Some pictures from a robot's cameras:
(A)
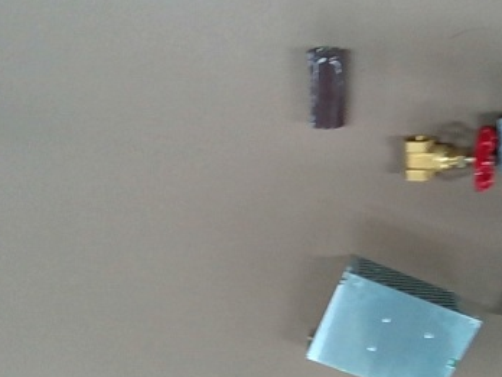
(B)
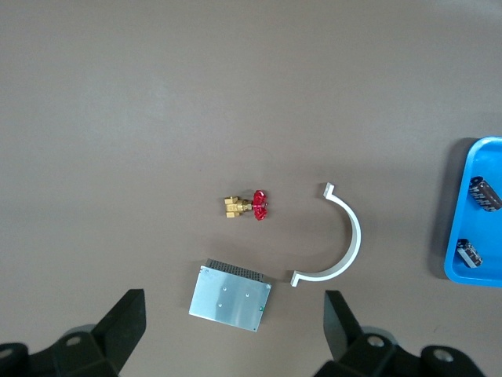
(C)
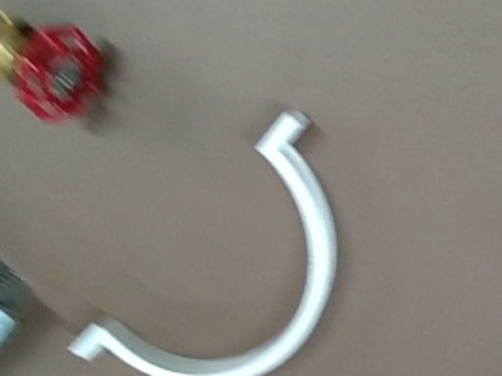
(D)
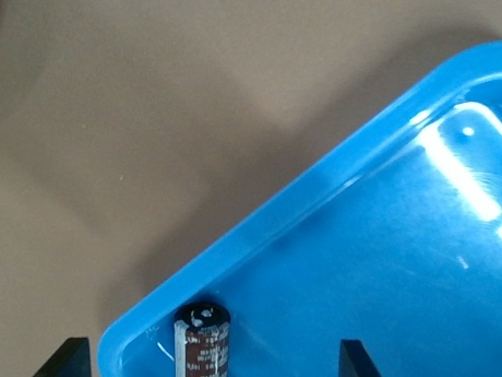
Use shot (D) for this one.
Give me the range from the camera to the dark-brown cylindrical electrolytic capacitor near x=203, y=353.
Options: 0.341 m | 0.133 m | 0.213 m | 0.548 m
0.213 m
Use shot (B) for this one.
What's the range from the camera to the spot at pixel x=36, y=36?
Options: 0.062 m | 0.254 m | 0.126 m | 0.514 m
0.514 m
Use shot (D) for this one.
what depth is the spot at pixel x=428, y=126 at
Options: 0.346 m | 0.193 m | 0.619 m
0.193 m
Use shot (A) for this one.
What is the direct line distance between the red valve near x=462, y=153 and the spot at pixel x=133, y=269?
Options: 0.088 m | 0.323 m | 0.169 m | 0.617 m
0.323 m
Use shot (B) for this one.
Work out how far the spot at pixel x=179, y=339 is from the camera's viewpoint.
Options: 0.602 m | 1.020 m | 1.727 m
0.602 m
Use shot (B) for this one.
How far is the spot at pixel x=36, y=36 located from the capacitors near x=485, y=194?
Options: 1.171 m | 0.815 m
0.815 m
